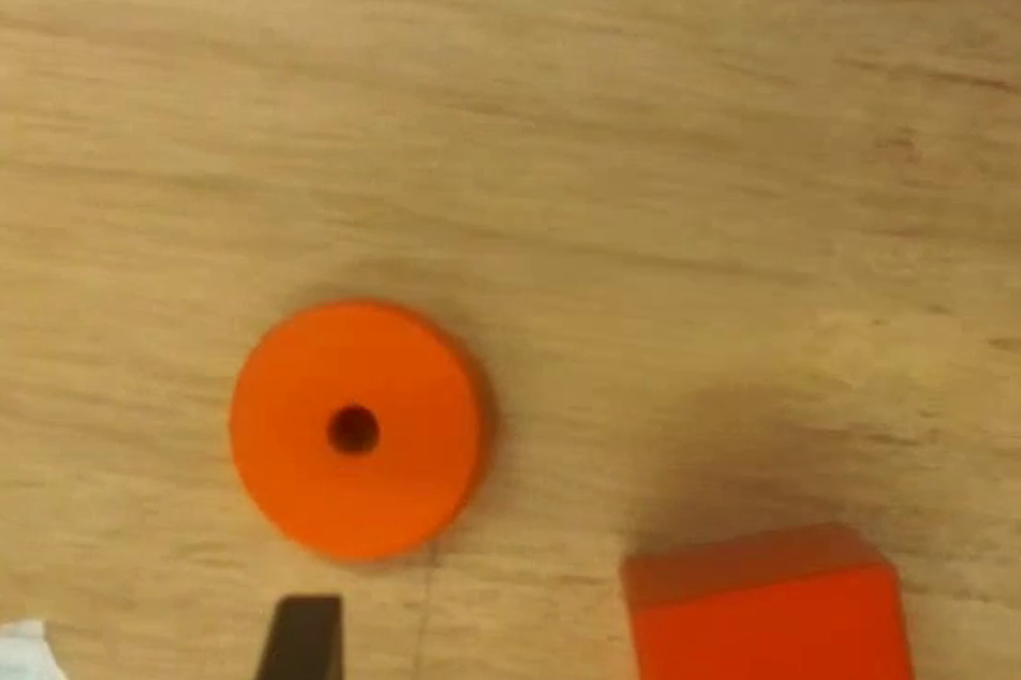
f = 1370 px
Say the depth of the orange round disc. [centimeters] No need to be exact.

Roughly 20 cm from the viewpoint.

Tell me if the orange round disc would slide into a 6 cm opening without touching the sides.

yes

